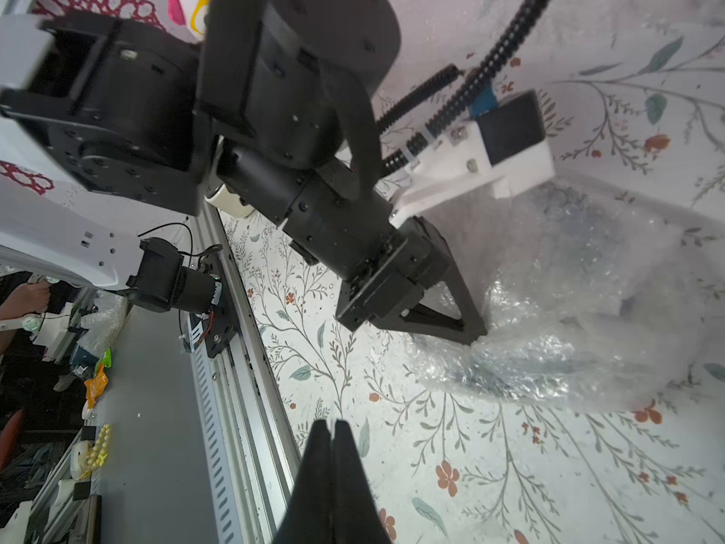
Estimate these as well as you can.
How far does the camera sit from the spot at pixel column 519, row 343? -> It's roughly 20.0 cm from the lens.
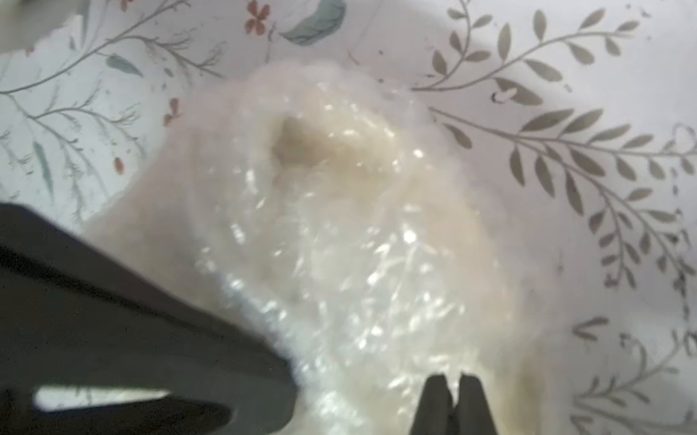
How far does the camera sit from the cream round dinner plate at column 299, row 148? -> It's roughly 12.0 cm from the lens.
